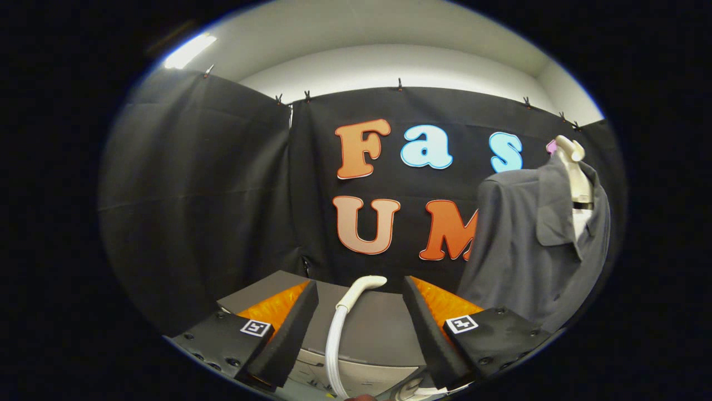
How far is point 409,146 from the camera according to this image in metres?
0.797

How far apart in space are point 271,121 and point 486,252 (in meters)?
1.088

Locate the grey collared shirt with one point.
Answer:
[528,244]

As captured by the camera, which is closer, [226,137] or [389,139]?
[226,137]

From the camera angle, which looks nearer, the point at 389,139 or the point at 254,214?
the point at 254,214

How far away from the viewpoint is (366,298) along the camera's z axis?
47.7 centimetres

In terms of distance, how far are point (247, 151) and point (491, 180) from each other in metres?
0.896

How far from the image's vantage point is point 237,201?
0.656 metres

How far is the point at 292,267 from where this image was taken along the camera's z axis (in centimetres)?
94.0

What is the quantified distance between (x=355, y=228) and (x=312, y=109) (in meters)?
0.830

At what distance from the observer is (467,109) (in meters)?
0.693

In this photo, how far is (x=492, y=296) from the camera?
0.551 ft

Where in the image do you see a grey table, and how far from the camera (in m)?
[377, 328], 0.335 m

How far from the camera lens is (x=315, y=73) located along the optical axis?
1216 mm

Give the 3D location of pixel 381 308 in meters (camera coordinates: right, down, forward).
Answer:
(0.055, 0.314, 0.421)

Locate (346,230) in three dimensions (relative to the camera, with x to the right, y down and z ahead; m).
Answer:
(-0.074, 0.131, 0.918)

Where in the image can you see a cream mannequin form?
(575, 173)

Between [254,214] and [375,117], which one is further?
[375,117]

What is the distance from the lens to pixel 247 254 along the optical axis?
0.693m

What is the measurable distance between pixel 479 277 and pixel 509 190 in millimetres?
148
